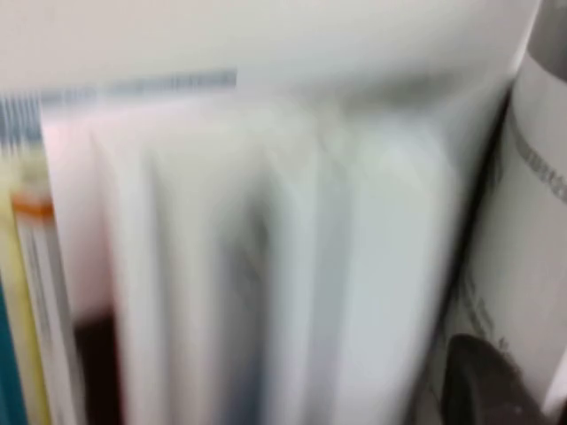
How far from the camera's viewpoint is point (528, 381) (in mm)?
97

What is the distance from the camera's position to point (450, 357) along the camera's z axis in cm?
11.0

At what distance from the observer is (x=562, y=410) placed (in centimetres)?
9.0

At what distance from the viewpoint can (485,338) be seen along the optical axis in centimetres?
10.7

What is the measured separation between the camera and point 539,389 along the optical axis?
0.312 feet

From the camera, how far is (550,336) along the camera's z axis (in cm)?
9.7

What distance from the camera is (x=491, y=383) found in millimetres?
89

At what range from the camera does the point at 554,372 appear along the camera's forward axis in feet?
0.304
